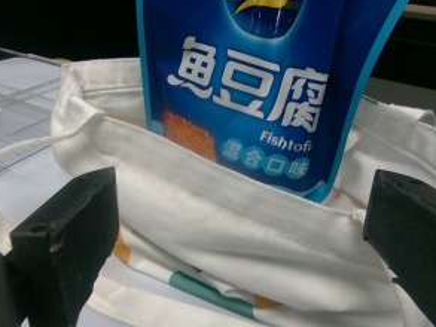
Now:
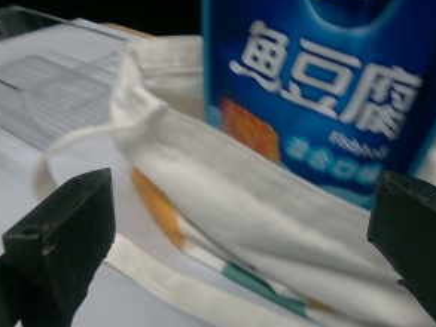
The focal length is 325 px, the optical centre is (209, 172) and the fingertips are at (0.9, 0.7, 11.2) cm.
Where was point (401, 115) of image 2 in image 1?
[316, 109]
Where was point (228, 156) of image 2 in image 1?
[164, 157]
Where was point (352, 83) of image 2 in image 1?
[274, 85]
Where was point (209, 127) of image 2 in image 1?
[146, 131]
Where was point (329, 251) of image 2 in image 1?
[264, 241]
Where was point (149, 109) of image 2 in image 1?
[86, 116]
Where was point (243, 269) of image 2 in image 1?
[189, 276]
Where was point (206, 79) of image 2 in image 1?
[146, 94]
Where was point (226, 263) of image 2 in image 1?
[173, 273]
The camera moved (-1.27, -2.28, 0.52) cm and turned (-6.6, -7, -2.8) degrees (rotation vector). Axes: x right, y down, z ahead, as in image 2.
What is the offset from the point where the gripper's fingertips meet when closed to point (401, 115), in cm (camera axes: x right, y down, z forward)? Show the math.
Same point in image 1: (316, 109)
Lens distortion: small
Corrected for the turn = (316, 109) rotated by (6.6, 7, 2.8) degrees = (370, 72)
Disparity in y = 72 − 115 = -43 px
Pixels from centre = 72 − 172 = -100 px
Depth = (focal length × move down − pixels from centre × move ahead) / disparity = (325 × (-2.28) − (-100) × 0.52) / (-43) = (-741 − (-52)) / (-43) = -689 / (-43) = 16.0 cm
Right of the camera = (x − centre x) × depth / focal length = (401 − 209) × 16.0 / 325 = 9.5 cm
Down from the camera = (y − centre y) × depth / focal length = (115 − 172) × 16.0 / 325 = -2.8 cm
Offset = (right, down, depth) − fingertips = (9.5, -2.8, 16.0) − (0.9, 0.7, 11.2) = (8.6, -3.5, 4.8) cm
Between the fingers? no
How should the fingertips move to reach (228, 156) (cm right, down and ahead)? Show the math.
Same point in image 1: (164, 157)
Lens distortion: small
Corrected for the turn = (164, 157) rotated by (6.6, 7, 2.8) degrees = (205, 118)
Disparity in y = 118 − 156 = -38 px
Pixels from centre = 118 − 172 = -54 px
Depth = (focal length × move down − pixels from centre × move ahead) / disparity = (325 × (-2.28) − (-54) × 0.52) / (-38) = (-741 − (-28.08)) / (-38) = -712.92 / (-38) = 18.8 cm
Right of the camera = (x − centre x) × depth / focal length = (228 − 209) × 18.8 / 325 = 1.1 cm
Down from the camera = (y − centre y) × depth / focal length = (156 − 172) × 18.8 / 325 = -0.9 cm
Offset = (right, down, depth) − fingertips = (1.1, -0.9, 18.8) − (0.9, 0.7, 11.2) = (0.2, -1.6, 7.6) cm
Between the fingers? no
